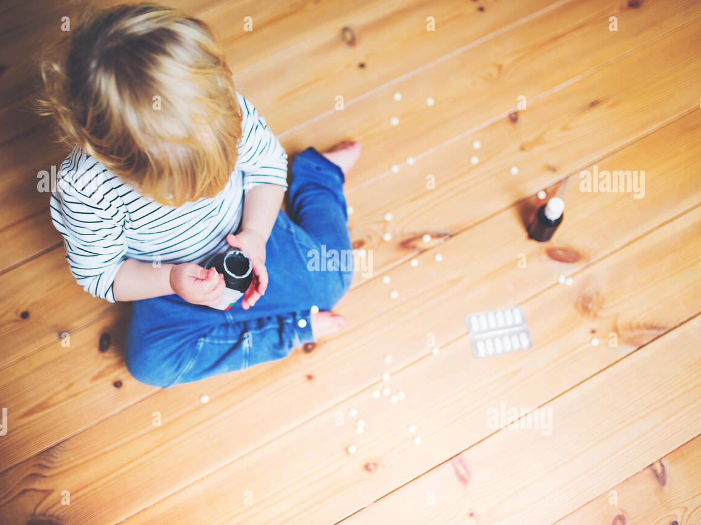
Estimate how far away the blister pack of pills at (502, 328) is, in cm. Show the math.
Edge pixels: (469, 337), (527, 326)
Real size ≈ 12.7 cm
Size in the image = √((527 - 469)² + (337 - 326)²) = 59 px
Focal length ≈ 510 px
Distance = focal length × real size / size in the image = 510 × 12.7 / 59 = 109.8 cm
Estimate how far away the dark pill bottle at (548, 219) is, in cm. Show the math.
Edge pixels: (560, 198), (533, 240)
Real size ≈ 10.5 cm
Size in the image = √((560 - 533)² + (240 - 198)²) = 50 px
Distance = focal length × real size / size in the image = 510 × 10.5 / 50 = 107.1 cm
